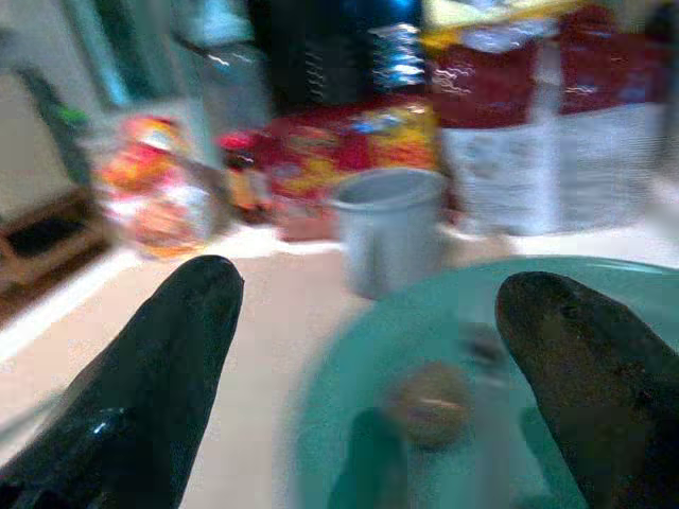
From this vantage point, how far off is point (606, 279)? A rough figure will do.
0.22m
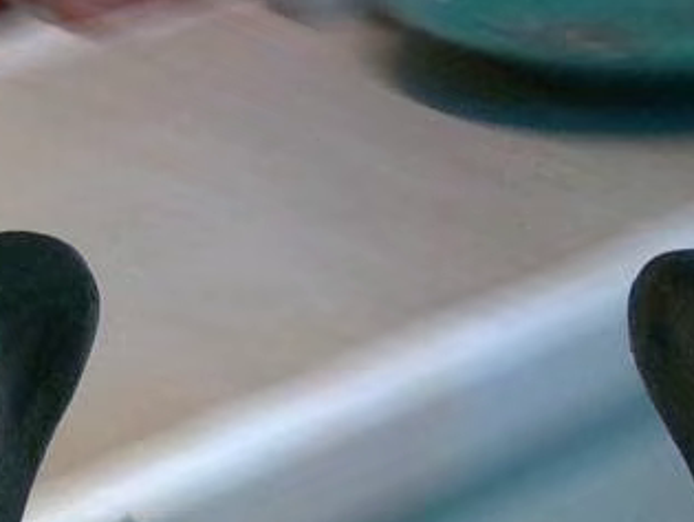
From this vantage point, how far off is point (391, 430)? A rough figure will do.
0.19m
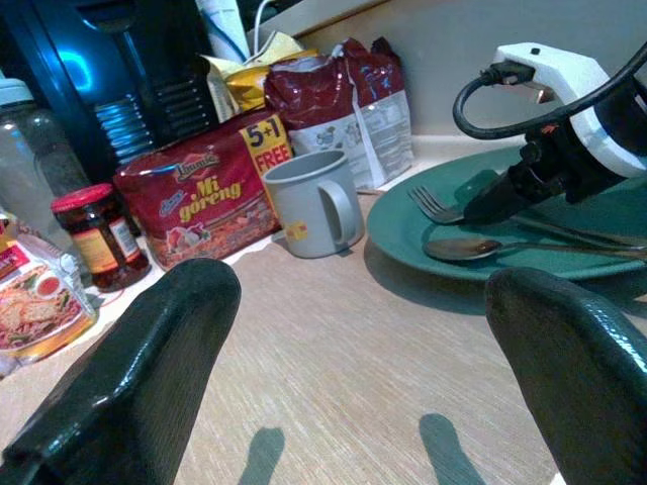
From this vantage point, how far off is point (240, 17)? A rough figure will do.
0.61m
